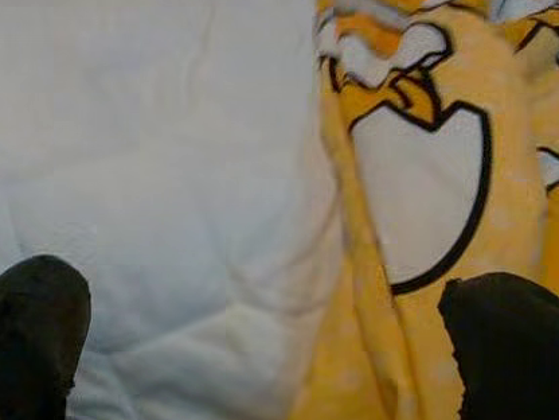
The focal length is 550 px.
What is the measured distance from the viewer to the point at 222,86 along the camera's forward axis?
15.43 inches

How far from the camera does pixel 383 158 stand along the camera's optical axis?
29.9 centimetres

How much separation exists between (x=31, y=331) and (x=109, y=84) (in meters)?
0.328

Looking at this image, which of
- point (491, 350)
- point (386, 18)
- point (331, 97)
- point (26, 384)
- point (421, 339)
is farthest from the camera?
point (386, 18)

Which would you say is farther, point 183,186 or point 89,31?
point 89,31

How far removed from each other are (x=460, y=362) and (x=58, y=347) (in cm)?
6.9

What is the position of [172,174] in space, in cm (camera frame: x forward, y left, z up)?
(32.5, 6.4, 2.1)

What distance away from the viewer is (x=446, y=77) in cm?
32.3

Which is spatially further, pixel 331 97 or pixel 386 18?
pixel 386 18

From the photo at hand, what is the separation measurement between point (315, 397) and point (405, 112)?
161 mm

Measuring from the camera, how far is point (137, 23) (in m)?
0.435

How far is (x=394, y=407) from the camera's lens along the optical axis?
244 mm

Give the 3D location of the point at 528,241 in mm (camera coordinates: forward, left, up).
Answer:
(263, -114, -15)

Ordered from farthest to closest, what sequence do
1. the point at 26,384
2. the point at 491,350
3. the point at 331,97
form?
the point at 331,97, the point at 491,350, the point at 26,384

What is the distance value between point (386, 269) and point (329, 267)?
0.049 m

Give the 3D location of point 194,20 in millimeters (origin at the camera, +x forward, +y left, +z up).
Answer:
(452, 70, 154)

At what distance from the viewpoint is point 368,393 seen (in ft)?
0.835

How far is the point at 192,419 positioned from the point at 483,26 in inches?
11.26

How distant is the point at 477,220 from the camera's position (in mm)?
266

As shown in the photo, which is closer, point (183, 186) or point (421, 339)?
point (421, 339)

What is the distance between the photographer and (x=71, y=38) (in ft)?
1.331

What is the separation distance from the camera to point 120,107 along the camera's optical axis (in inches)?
14.10

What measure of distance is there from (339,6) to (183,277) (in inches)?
12.30
